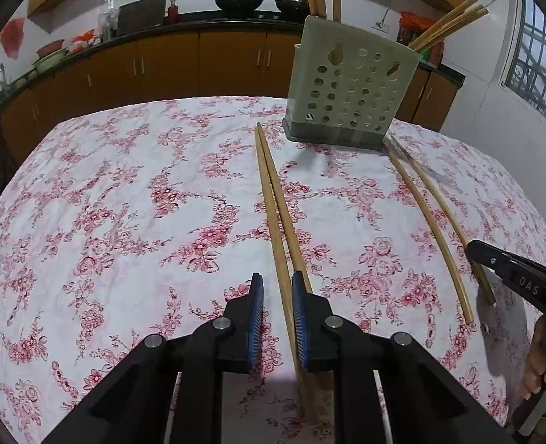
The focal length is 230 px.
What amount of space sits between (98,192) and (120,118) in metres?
0.17

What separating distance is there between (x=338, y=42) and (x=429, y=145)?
28.4cm

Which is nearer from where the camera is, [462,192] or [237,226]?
[237,226]

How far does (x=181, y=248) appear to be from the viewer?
0.14 metres

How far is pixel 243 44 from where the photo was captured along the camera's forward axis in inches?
38.16

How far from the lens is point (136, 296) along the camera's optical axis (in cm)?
11.6

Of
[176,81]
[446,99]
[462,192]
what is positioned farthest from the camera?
[446,99]

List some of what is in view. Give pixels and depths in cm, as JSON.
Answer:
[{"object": "holder", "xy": [348, 91], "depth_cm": 20.0}, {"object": "tablecloth", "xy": [132, 204], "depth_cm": 16.0}]

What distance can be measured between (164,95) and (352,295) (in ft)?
4.90

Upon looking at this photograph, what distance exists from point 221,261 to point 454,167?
39.8 centimetres

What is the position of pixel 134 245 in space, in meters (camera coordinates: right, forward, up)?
(-0.098, 0.138, -0.017)

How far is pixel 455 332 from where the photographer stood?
0.380 feet

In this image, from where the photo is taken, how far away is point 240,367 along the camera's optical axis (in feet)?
0.20

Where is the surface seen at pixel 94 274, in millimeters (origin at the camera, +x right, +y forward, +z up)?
(-124, 118, -36)

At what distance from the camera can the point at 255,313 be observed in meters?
0.09

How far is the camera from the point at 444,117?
1347 mm

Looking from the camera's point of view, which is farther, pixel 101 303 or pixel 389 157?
pixel 389 157

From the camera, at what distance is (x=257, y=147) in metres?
0.23
